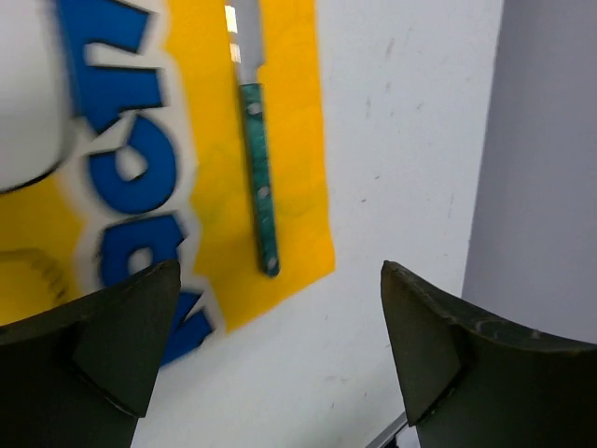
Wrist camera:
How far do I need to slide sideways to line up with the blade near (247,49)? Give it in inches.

Left 0.7 in.

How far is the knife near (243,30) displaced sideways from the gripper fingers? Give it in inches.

Left 0.7 in.

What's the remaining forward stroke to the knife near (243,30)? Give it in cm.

10.5 cm.

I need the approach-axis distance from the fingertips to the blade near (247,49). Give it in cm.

10.2 cm.

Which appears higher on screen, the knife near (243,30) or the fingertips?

The knife near (243,30).

